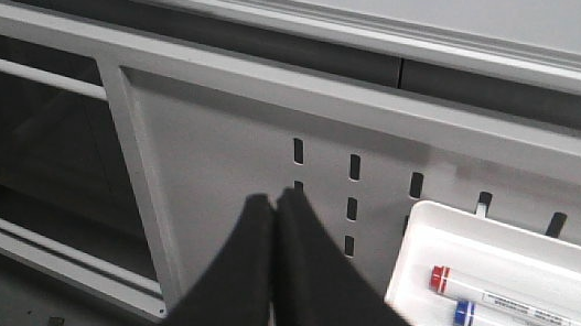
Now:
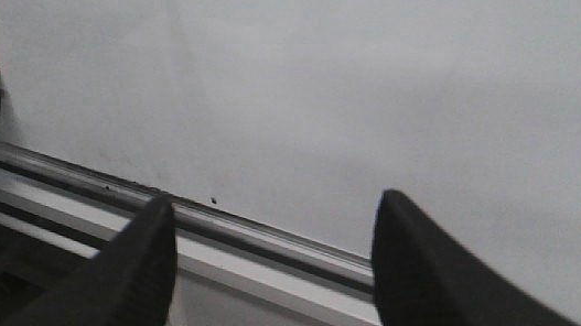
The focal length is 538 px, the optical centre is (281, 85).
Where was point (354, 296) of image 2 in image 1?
[338, 77]
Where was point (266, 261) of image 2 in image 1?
[239, 48]
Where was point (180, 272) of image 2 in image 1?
[146, 82]
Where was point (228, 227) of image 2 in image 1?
[195, 1]
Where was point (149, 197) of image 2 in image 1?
out of view
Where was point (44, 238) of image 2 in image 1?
out of view
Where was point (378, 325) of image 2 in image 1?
[365, 99]
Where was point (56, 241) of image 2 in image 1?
[9, 64]
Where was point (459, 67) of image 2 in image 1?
out of view
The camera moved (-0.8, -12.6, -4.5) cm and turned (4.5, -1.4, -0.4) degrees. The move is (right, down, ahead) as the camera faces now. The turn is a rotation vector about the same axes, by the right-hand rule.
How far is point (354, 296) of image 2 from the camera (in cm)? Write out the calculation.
Same point in image 1: (338, 77)
Lens distortion: small
With the camera's turn undone = (338, 77) rotated by (-4.5, 1.4, 0.4) degrees = (351, 120)
Parallax in y = 120 − 296 = -176 px
Pixels from centre = 120 − 85 = 35 px
Depth = (focal length × move down − pixels from centre × move ahead) ÷ parallax = (538 × (-12.6) − 35 × (-4.5)) ÷ (-176) = (-6778.8 − (-157.5)) ÷ (-176) = -6621.3 ÷ (-176) = 37.6 cm
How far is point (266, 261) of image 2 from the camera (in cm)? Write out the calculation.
Same point in image 1: (239, 48)
Lens distortion: small
With the camera's turn undone = (239, 48) rotated by (-4.5, 1.4, 0.4) degrees = (252, 90)
Parallax in y = 90 − 261 = -171 px
Pixels from centre = 90 − 85 = 5 px
Depth = (focal length × move down − pixels from centre × move ahead) ÷ parallax = (538 × (-12.6) − 5 × (-4.5)) ÷ (-171) = (-6778.8 − (-22.5)) ÷ (-171) = -6756.3 ÷ (-171) = 39.5 cm
